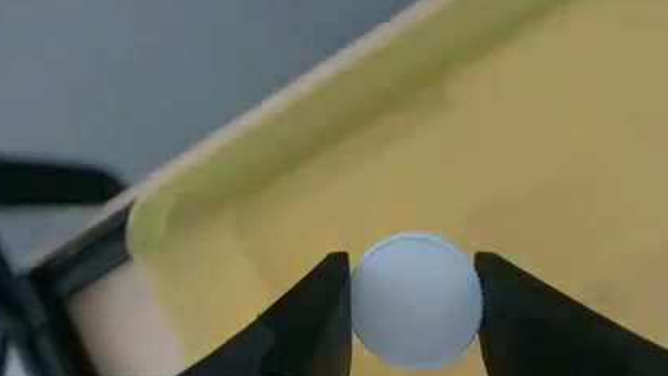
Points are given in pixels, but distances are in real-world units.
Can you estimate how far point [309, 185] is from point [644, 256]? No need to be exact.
The distance of point [644, 256] from point [309, 185] is about 0.15 metres.
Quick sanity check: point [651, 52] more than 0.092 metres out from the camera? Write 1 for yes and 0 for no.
1
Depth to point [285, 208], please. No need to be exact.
Point [285, 208] sits 0.24 metres from the camera.
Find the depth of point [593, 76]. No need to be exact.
The distance from the camera to point [593, 76] is 0.21 metres.
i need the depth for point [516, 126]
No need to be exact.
Point [516, 126] has a depth from the camera of 0.22 metres.
